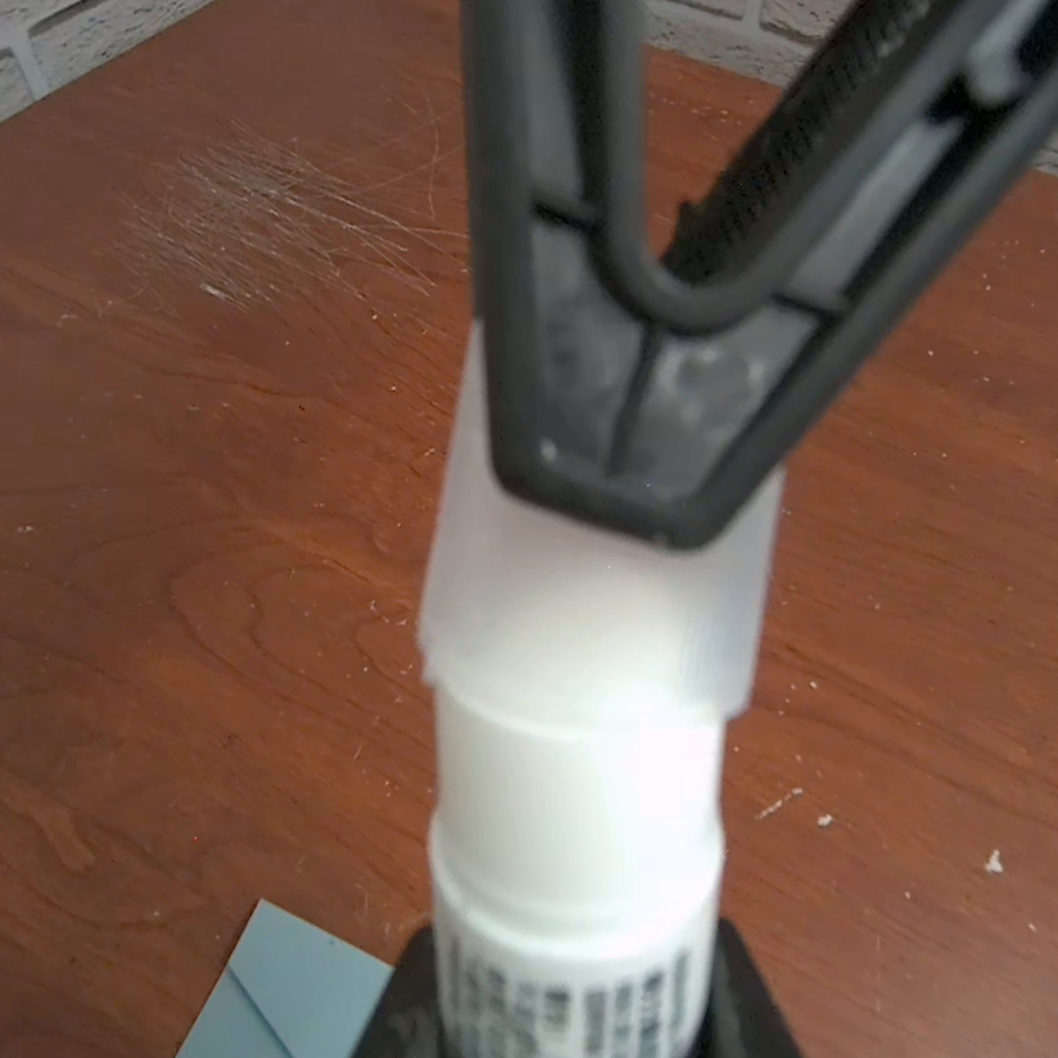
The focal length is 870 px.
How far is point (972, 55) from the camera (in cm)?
4.8
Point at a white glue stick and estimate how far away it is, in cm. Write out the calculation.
Location: (533, 849)
Opposite edges: (438, 764), (720, 804)
Size in pixels = √((720 − 438)² + (804 − 764)²) = 285 px
True size ≈ 2.3 cm
Distance = focal length × true size ÷ size in pixels = 870 × 2.3 ÷ 285 = 7.0 cm
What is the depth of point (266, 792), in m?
0.286
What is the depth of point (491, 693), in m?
0.064
